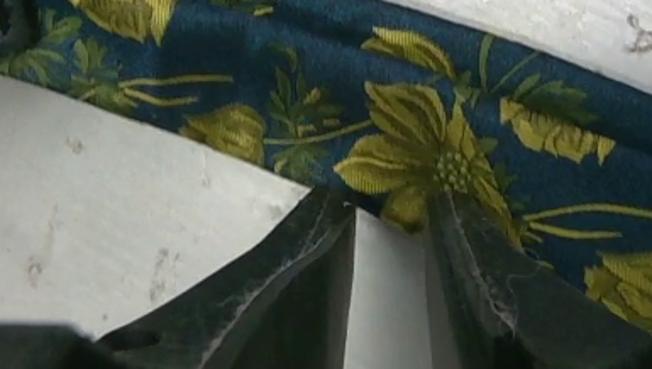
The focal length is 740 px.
In camera coordinates, the spot at (447, 114) has a depth of 147 mm.
The spot at (348, 11) is at a depth of 156 mm.
In the real scene, the spot at (317, 82) and the spot at (141, 253) are separated by 67 mm, point to point.
